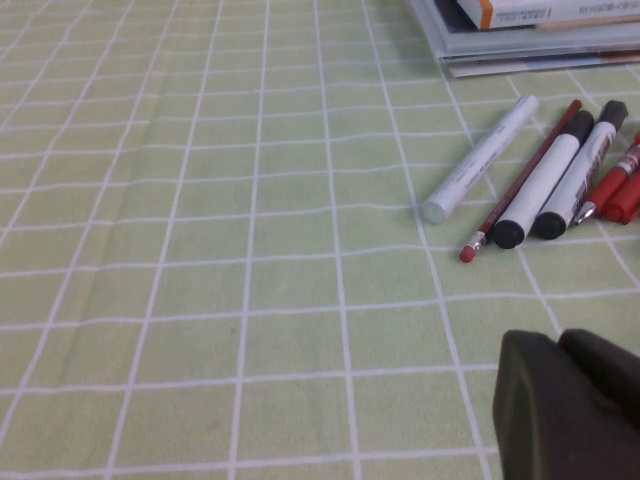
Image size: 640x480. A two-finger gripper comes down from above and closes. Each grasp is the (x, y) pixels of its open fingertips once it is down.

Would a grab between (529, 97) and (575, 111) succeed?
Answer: No

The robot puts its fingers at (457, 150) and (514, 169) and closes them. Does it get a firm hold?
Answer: Yes

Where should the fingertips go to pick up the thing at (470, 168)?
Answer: [[460, 150], [514, 165]]

